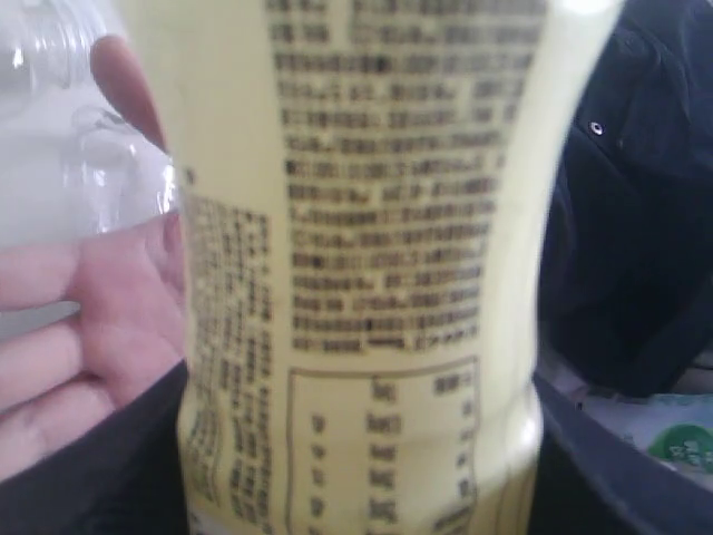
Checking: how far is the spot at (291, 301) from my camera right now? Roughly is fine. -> About 7 cm.
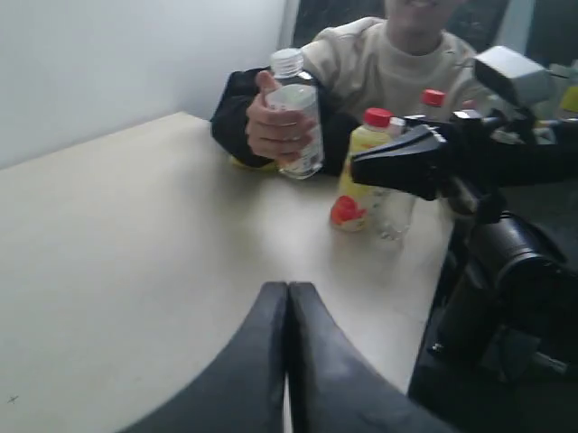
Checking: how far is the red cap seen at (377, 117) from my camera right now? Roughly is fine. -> About 65 cm.
